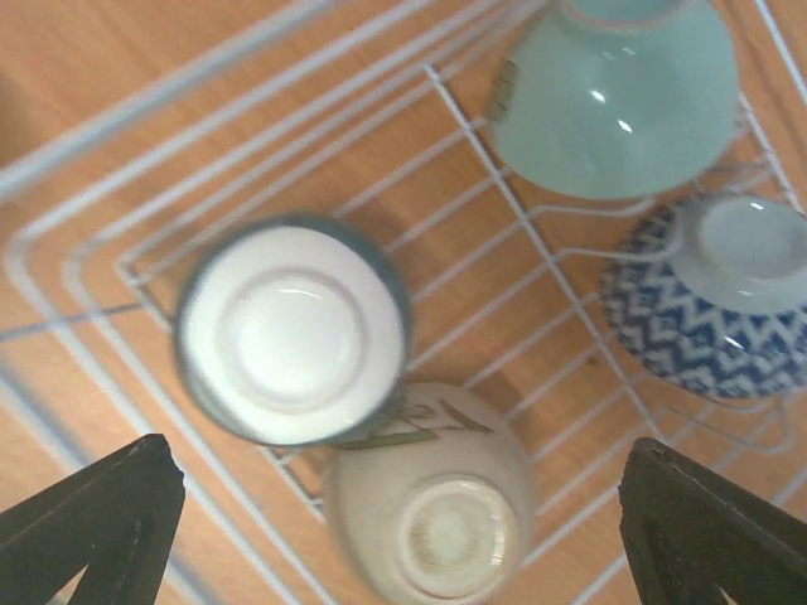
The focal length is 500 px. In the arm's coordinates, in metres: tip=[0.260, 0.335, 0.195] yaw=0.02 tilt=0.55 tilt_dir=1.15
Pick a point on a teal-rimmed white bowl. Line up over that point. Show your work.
Teal-rimmed white bowl: at (293, 330)
Spot straight below the gripper: (334, 389)
Error right in the image: about -0.018 m
Error up in the image: about 0.024 m
Image right, in the arm's axes = (cos(yaw), sin(yaw)) = (cos(0.02), sin(0.02)) = (1.000, 0.020)
Image up, in the arm's axes = (-sin(yaw), cos(yaw)) = (-0.020, 1.000)
Move = error right * image right + error up * image up = -0.018 * (1.000, 0.020) + 0.024 * (-0.020, 1.000) = (-0.018, 0.024) m
Target = tip + move = (0.260, 0.335) + (-0.018, 0.024) = (0.242, 0.359) m
Distance to move = sqrt((-0.018)^2 + 0.024^2) = 0.030 m
Lined up already (within 0.02 m)? 0.030 >= 0.02, so no
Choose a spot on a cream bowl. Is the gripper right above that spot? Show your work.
Cream bowl: at (435, 504)
Spot straight below the gripper: (334, 389)
Error right in the image: about 0.044 m
Error up in the image: about -0.052 m
Image right, in the arm's axes = (cos(yaw), sin(yaw)) = (cos(0.02), sin(0.02)) = (1.000, 0.020)
Image up, in the arm's axes = (-sin(yaw), cos(yaw)) = (-0.020, 1.000)
Move = error right * image right + error up * image up = 0.044 * (1.000, 0.020) + (-0.052) * (-0.020, 1.000) = (0.045, -0.051) m
Target = tip + move = (0.260, 0.335) + (0.045, -0.051) = (0.305, 0.284) m
Distance to move = sqrt(0.045^2 + (-0.051)^2) = 0.068 m
Lined up (within 0.02 m)? 0.068 >= 0.02, so no
